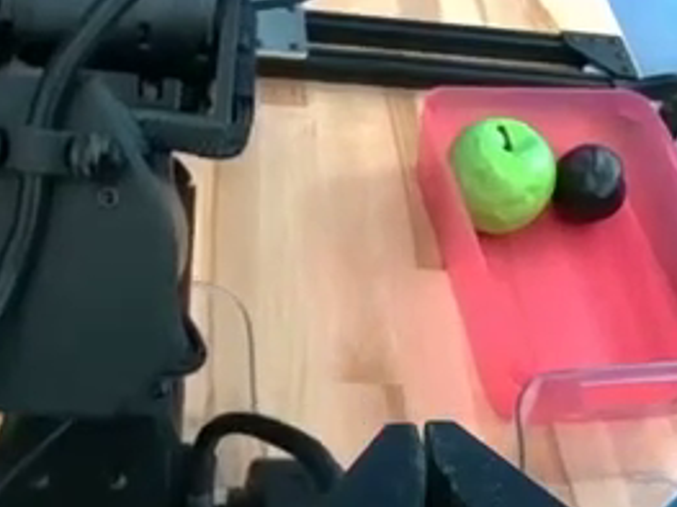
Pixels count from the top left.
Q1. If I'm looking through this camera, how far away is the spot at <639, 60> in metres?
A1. About 2.416 m.

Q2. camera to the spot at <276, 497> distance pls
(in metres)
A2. About 0.276 m.

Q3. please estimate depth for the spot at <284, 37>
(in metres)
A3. About 0.712 m.

